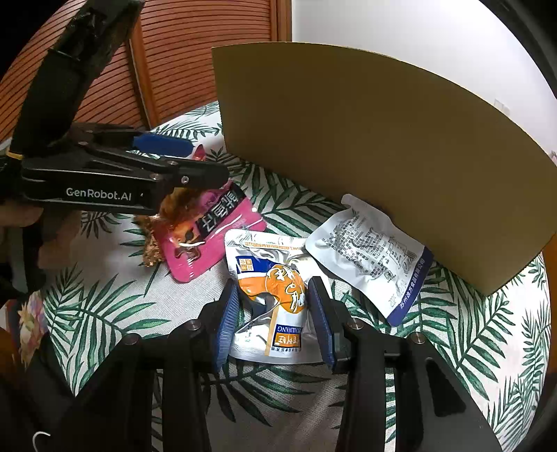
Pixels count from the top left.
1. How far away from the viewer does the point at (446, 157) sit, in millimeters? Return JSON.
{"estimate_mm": 86}
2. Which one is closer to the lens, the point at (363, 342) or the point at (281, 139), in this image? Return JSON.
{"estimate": "point at (363, 342)"}
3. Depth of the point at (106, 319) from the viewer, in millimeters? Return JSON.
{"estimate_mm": 109}
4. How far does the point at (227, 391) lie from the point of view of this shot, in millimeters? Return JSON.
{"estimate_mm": 89}
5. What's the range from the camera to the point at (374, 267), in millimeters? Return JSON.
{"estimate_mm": 119}
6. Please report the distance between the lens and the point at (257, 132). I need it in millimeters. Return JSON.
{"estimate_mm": 178}
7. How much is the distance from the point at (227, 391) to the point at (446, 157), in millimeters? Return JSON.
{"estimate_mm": 176}
